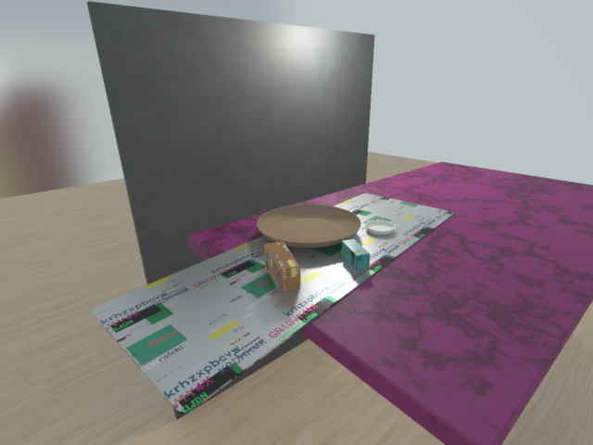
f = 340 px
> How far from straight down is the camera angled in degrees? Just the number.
68
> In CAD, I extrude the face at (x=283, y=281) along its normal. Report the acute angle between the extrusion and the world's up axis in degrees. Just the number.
90
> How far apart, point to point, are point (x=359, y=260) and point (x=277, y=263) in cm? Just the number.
13
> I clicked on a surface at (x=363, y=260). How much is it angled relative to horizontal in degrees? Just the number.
89
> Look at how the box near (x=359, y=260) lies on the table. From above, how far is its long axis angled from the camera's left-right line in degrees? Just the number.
74
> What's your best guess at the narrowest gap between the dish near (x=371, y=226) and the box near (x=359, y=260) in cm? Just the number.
9
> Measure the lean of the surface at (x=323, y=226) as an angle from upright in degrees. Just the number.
90
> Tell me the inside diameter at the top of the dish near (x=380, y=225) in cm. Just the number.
6
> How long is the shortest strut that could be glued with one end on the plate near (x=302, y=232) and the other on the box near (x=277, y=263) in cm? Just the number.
2
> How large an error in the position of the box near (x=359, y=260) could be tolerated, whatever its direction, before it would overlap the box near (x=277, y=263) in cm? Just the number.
10
